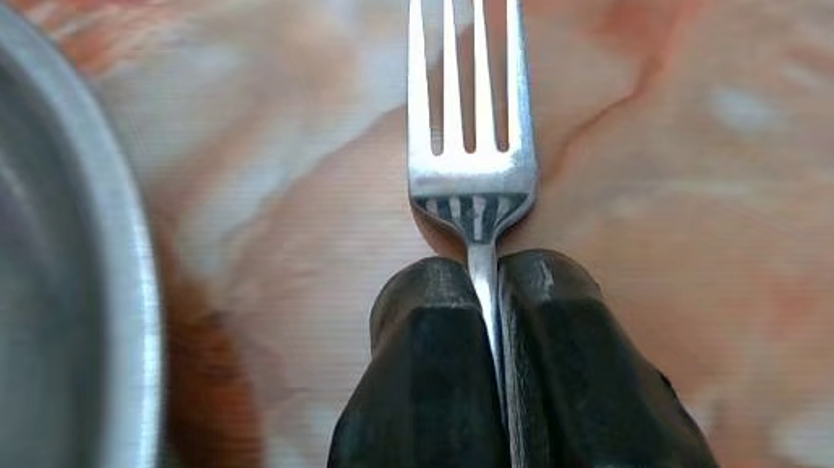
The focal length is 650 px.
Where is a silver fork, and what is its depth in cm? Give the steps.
Pixel: (478, 190)
Edges: (408, 174), (536, 174)
Size in pixels = 536 - 408 = 128 px
True size ≈ 2.4 cm
Distance = focal length · true size / size in pixels = 650 · 2.4 / 128 = 12.2 cm
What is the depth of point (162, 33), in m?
0.146
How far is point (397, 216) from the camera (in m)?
0.118
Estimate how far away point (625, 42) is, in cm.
14.1
